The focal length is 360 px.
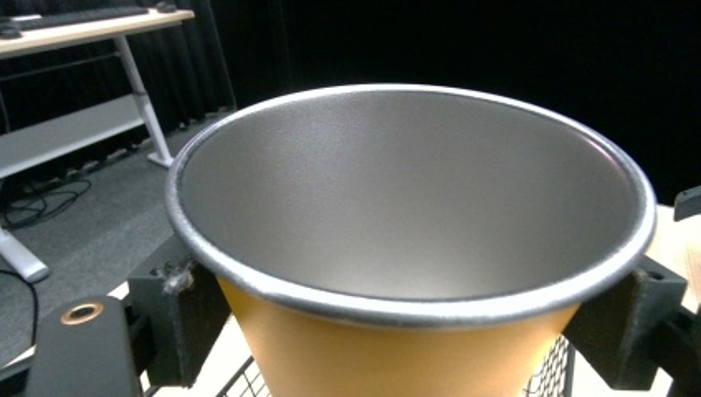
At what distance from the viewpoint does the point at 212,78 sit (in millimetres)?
2342

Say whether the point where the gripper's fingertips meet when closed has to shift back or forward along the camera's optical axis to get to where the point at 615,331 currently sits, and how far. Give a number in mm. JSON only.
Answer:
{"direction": "back", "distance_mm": 46}

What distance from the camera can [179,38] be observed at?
81.46 inches

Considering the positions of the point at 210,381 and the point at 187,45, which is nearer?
the point at 210,381

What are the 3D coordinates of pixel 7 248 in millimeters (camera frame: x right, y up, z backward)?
(-1342, -196, -1395)

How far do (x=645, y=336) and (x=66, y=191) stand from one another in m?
2.284

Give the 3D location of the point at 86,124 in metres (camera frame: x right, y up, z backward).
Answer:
(-1.221, 0.342, -1.647)

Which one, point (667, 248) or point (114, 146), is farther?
point (114, 146)

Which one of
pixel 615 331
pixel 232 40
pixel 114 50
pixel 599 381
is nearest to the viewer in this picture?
pixel 615 331

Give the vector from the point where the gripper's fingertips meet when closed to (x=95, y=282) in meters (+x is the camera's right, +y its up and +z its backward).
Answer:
(-0.928, -0.292, -1.166)

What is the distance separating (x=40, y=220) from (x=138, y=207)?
0.430 metres

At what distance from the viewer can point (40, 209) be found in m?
1.675

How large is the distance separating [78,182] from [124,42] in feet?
2.621

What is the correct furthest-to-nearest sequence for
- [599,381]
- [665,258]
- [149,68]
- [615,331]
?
1. [149,68]
2. [665,258]
3. [599,381]
4. [615,331]

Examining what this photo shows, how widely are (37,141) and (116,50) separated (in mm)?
543

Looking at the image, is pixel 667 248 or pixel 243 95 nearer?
pixel 667 248

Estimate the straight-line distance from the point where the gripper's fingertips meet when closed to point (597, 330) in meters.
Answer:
0.061

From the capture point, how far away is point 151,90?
6.730 feet

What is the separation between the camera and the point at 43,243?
1.466m

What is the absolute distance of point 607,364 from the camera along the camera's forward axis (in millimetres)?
70

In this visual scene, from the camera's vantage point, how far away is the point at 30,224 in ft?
5.195

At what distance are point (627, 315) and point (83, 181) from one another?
91.35 inches

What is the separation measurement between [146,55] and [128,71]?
0.425m

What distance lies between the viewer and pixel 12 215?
5.404 feet

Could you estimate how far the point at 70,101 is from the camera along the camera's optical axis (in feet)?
5.500

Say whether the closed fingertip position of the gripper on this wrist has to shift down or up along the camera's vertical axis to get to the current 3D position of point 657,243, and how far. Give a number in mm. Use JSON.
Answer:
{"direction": "down", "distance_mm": 37}

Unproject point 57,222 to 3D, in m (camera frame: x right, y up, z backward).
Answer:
(-1.302, -0.105, -1.578)
